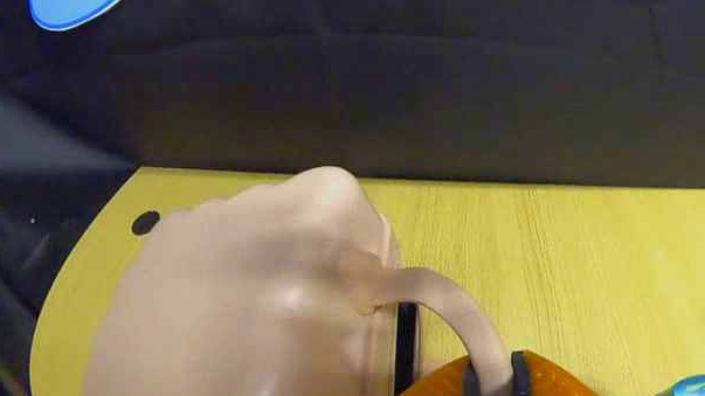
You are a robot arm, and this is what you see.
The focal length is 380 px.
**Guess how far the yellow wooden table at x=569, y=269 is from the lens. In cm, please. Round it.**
roughly 37 cm

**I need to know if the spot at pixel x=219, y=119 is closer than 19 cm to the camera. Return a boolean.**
false

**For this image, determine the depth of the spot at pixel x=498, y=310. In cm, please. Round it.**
roughly 35 cm

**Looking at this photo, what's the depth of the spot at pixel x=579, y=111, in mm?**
roughly 324 mm

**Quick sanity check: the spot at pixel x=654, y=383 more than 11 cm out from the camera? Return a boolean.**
true

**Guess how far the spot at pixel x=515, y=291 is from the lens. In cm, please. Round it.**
roughly 36 cm

